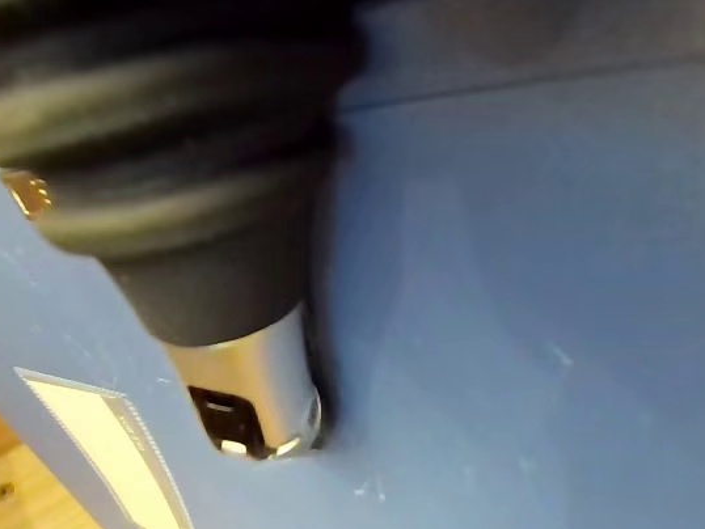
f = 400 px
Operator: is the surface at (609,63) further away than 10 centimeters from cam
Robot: No
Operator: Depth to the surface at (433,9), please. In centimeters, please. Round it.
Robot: Estimated at 6 centimeters.
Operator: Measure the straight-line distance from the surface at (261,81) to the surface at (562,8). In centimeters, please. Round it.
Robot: 5 centimeters or so.
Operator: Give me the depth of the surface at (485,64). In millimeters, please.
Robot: 73 millimeters from the camera.
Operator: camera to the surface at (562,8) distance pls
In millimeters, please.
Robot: Depth: 68 millimeters.
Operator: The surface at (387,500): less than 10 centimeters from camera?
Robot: No
